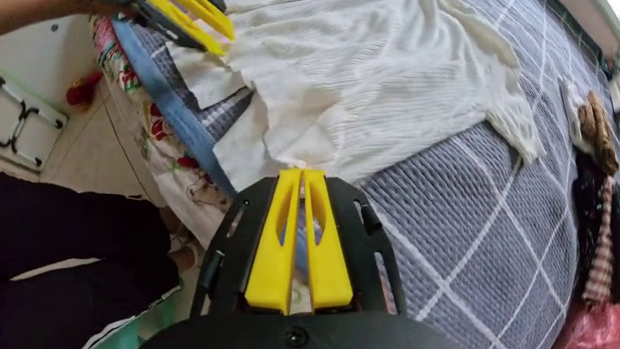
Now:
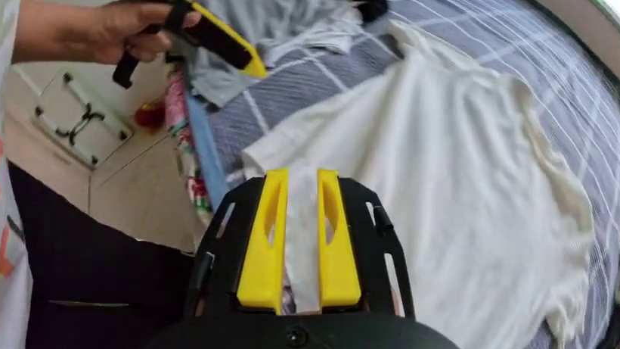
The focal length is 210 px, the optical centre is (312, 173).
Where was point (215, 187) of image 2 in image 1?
[141, 65]
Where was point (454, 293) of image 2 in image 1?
[380, 90]
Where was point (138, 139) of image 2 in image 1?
[74, 121]
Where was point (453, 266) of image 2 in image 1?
[369, 67]
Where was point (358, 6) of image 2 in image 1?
out of view
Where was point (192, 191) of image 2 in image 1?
[122, 81]
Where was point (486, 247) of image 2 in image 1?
[402, 57]
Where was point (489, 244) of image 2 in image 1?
[404, 55]
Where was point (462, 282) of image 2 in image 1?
[385, 81]
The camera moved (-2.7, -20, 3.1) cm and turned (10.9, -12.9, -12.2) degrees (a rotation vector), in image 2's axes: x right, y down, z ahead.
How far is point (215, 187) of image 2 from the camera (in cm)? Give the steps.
Same point in image 1: (141, 65)
Lens distortion: too large to triangulate
Depth ≈ 32.1 cm
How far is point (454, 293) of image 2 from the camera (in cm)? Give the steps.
Same point in image 1: (380, 90)
Lens distortion: too large to triangulate
Depth ≈ 22.4 cm
